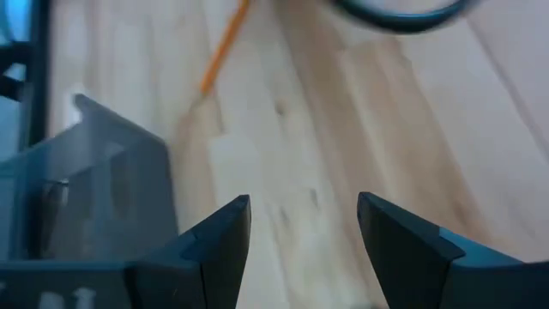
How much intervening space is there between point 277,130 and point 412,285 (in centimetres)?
16.5

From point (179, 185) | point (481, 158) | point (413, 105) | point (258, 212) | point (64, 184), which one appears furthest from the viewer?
point (64, 184)

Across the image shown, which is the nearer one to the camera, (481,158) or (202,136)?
(481,158)

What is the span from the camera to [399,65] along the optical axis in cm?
19.8

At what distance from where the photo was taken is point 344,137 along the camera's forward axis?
0.201 m

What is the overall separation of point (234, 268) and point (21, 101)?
16.94 inches

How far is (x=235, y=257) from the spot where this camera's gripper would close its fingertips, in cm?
3.7

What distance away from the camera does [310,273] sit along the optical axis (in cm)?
18.8

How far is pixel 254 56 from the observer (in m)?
0.249

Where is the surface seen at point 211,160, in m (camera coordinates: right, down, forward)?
(-0.057, 0.003, 0.240)

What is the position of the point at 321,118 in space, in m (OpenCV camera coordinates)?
(0.034, -0.029, 0.211)

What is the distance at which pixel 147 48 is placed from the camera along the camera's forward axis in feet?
1.007

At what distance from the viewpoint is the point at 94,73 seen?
0.333m

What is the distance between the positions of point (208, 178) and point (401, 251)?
187 mm

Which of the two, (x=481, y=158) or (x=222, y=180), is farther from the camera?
(x=222, y=180)

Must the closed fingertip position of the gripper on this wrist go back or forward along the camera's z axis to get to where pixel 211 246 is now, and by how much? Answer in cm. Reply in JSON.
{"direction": "back", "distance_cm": 4.5}

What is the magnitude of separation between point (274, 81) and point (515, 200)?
0.594 feet

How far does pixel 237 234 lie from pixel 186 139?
191mm

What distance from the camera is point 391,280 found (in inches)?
3.20

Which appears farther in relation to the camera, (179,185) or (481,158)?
(179,185)

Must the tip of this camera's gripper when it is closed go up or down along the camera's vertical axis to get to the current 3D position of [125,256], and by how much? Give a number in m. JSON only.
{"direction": "down", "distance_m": 0.044}

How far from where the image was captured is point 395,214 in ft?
0.275

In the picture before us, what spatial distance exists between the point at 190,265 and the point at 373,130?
16.8 centimetres

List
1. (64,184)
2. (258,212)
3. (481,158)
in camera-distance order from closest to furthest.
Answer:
(481,158) < (258,212) < (64,184)

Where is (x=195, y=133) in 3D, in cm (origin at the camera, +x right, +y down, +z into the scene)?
(-7.5, -2.2, 25.4)

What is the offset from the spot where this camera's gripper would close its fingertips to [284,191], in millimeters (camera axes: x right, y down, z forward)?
(-5, 7, 99)

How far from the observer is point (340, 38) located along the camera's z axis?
22.1 cm
